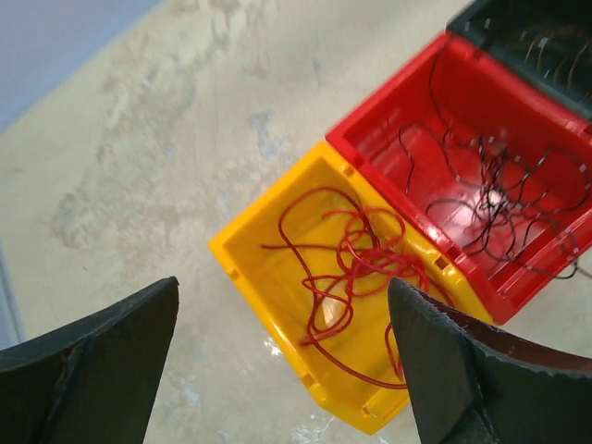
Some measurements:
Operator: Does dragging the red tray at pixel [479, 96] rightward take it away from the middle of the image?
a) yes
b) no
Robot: a)
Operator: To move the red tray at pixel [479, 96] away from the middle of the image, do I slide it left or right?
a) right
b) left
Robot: a)
